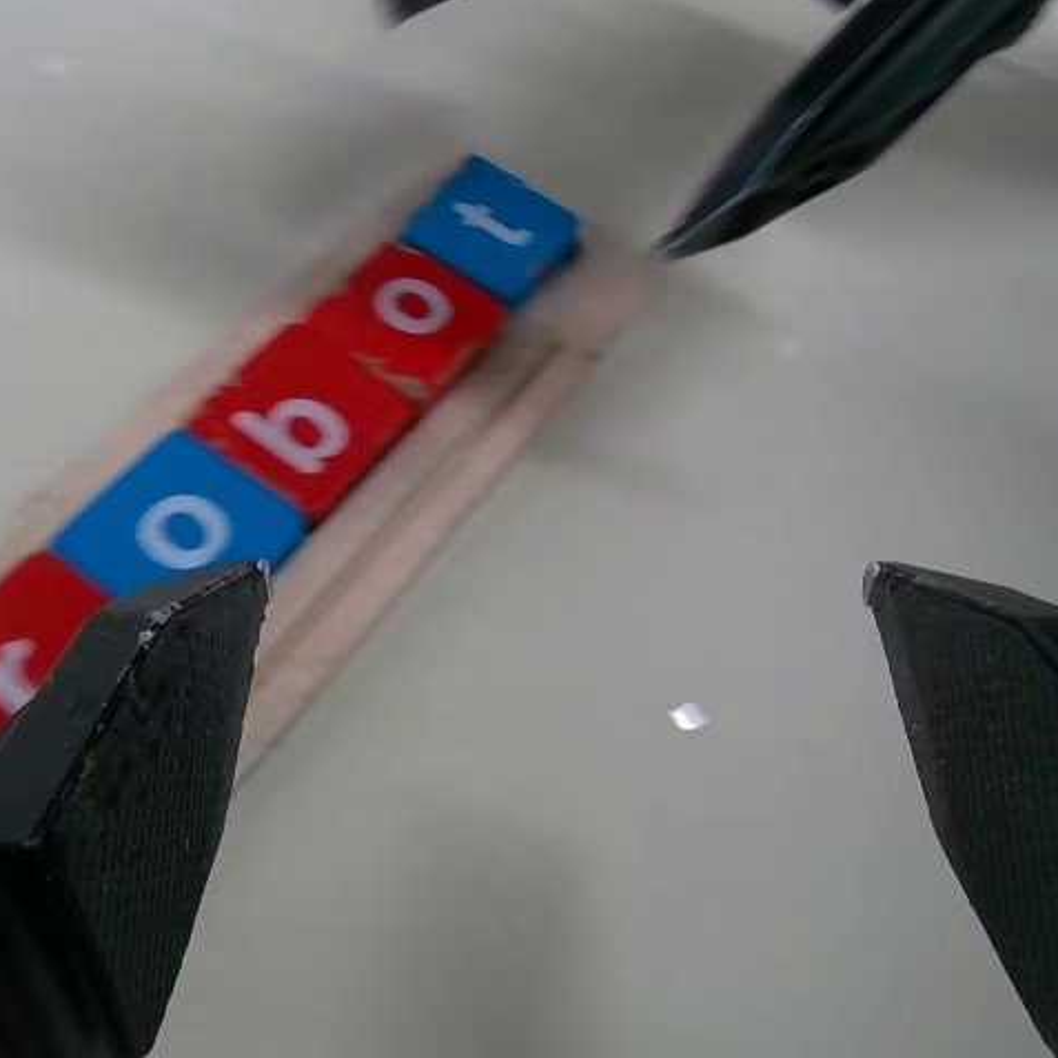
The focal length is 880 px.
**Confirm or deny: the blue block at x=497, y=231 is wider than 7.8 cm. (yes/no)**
No

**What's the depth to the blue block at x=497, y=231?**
It's roughly 20.1 cm from the lens.

